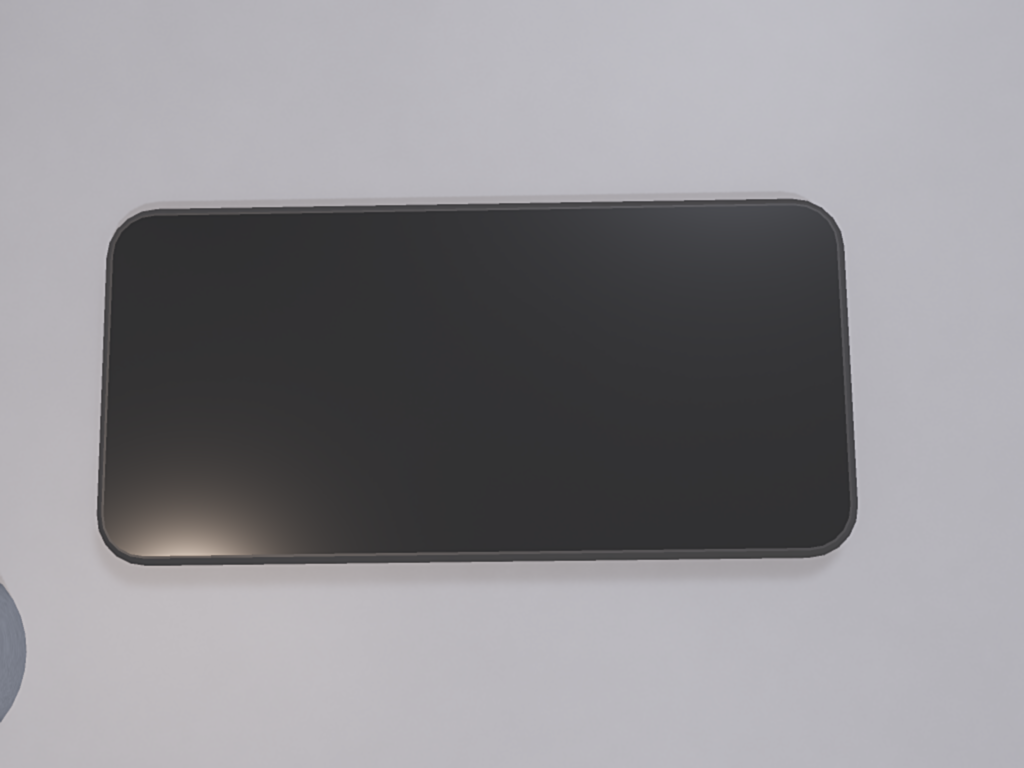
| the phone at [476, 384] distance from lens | 0.255 m |
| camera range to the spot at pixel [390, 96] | 0.273 m |
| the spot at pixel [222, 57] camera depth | 0.275 m |
